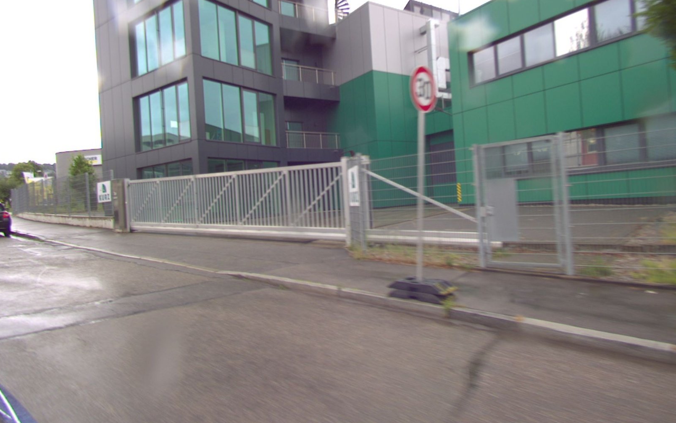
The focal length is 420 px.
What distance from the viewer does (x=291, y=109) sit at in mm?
28203

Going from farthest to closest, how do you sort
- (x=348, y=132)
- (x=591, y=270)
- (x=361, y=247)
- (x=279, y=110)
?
1. (x=348, y=132)
2. (x=279, y=110)
3. (x=361, y=247)
4. (x=591, y=270)

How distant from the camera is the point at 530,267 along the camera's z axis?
667 centimetres

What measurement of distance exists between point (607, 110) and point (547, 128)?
1.99 metres

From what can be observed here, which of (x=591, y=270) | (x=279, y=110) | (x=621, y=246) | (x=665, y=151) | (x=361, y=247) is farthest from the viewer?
(x=279, y=110)

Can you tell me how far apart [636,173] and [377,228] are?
9.54 meters

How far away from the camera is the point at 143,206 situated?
16.7 m

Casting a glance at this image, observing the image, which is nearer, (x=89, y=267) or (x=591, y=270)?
(x=591, y=270)

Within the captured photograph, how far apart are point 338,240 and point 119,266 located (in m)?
5.19

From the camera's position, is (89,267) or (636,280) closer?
(636,280)

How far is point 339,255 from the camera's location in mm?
10086

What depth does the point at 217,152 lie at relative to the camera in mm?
21605

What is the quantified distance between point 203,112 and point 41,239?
892 centimetres

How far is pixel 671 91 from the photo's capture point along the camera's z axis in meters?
11.9

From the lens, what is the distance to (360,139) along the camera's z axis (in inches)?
1046

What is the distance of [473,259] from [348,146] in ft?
66.5

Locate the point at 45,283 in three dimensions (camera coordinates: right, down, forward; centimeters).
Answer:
(-541, 128, 781)

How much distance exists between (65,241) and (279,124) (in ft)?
43.8

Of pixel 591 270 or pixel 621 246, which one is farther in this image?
pixel 621 246

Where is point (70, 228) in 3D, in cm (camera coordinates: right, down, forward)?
(-1296, 80, 2036)

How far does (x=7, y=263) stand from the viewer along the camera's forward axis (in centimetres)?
1048

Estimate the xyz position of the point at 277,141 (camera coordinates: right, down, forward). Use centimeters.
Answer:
(-372, -418, 2544)

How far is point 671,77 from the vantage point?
39.1 feet
